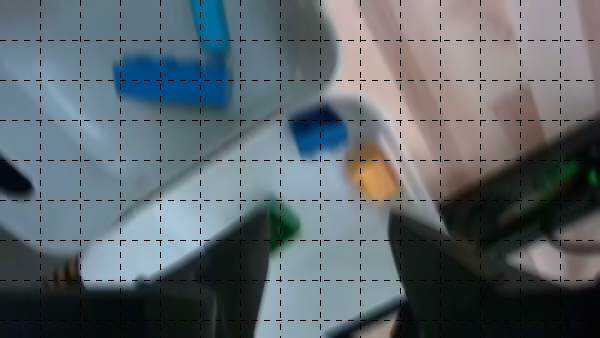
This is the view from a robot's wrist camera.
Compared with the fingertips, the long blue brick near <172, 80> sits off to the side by 0.088 meters left.
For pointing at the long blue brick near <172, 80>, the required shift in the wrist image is up.
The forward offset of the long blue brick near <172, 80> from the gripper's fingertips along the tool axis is 0.087 meters.
